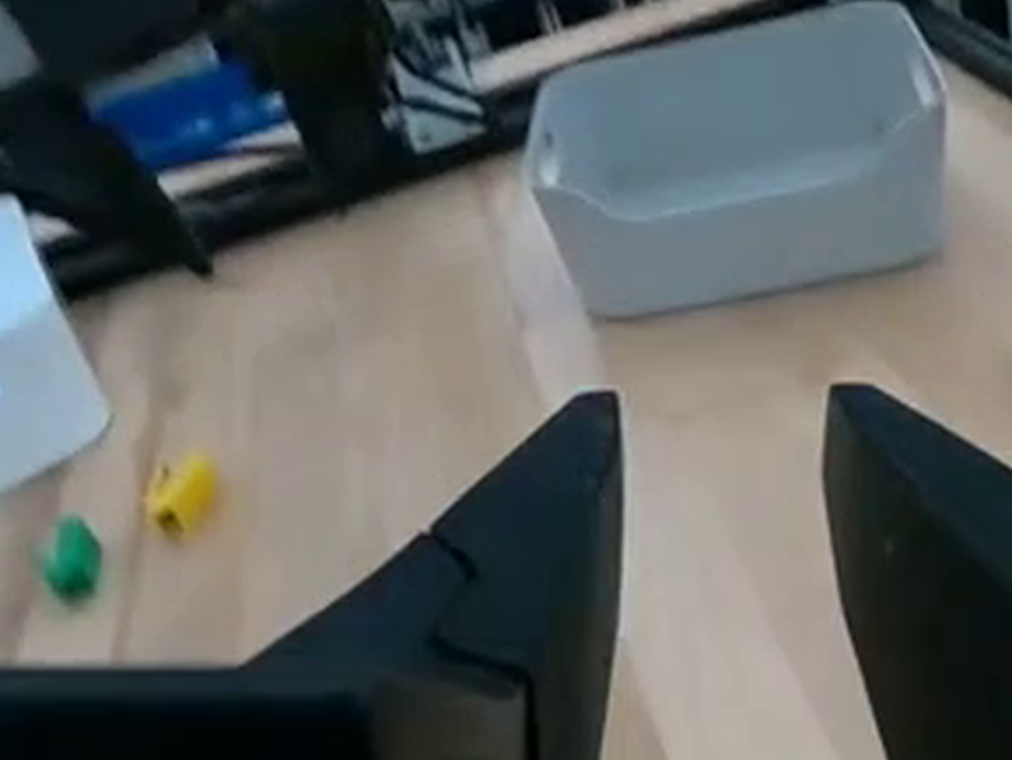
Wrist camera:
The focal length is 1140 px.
1. With the gripper opened to 12 cm, will the white bin near (733,148) fit between the fingers? (yes/no)
no
